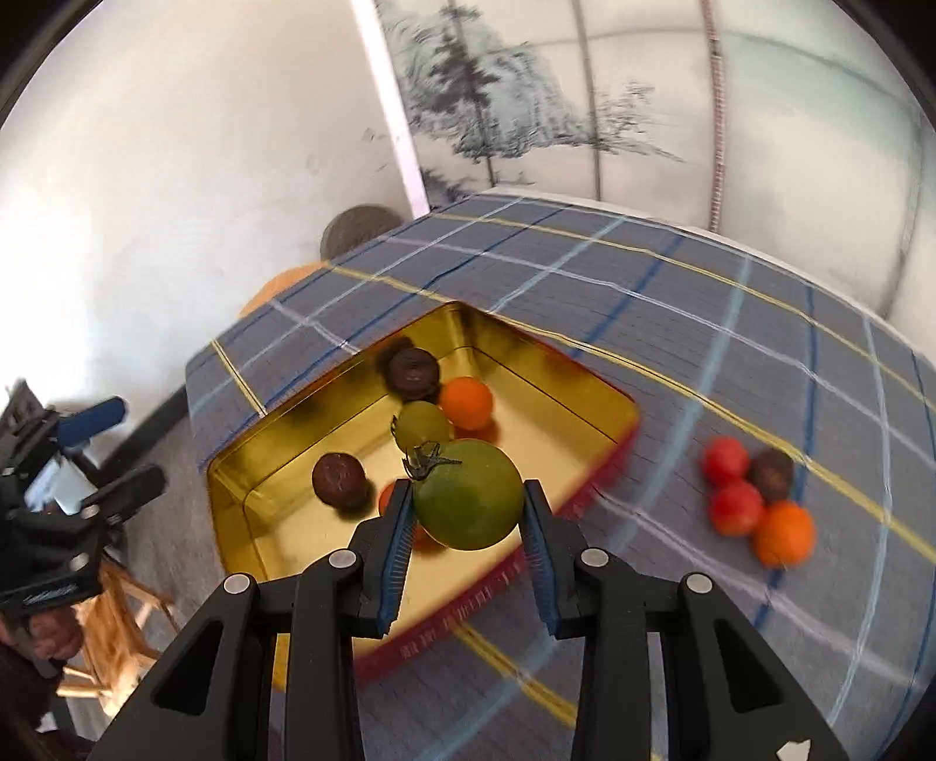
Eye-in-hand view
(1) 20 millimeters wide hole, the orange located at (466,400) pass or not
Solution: No
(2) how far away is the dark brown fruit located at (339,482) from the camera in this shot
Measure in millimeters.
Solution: 211 millimeters
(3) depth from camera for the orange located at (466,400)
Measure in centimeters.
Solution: 23.1 centimeters
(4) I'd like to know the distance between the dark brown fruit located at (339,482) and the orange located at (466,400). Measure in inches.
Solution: 3.8 inches
